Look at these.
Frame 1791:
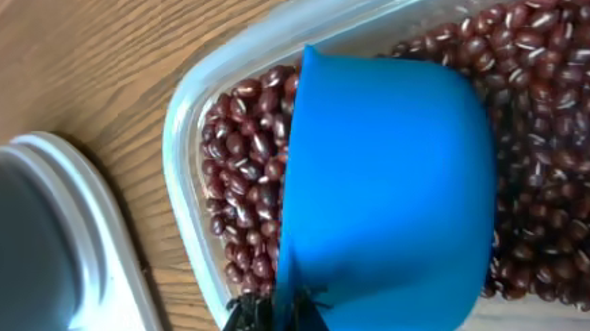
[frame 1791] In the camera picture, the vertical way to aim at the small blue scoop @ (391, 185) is up.
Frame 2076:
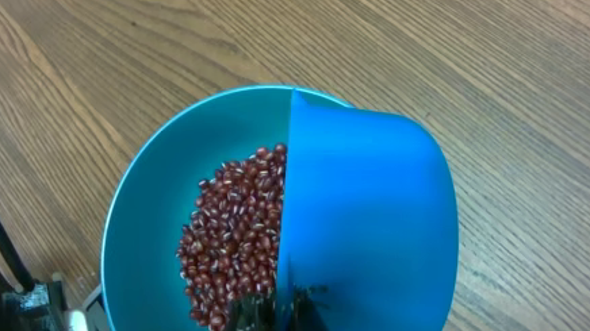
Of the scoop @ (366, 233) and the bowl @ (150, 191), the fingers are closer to the scoop.
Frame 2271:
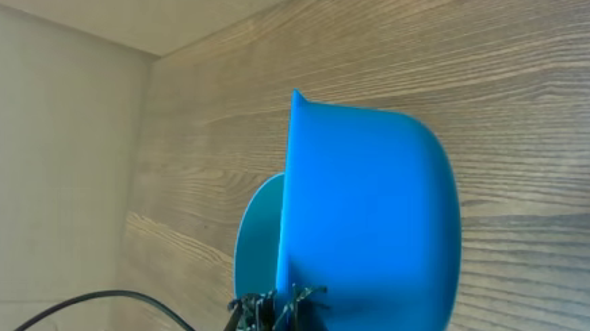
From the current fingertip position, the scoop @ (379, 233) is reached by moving 2 centimeters right, 1 centimeter up and 1 centimeter forward.
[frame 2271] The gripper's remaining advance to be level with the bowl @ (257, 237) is 29 centimeters.
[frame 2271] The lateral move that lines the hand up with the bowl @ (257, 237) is 3 centimeters left.
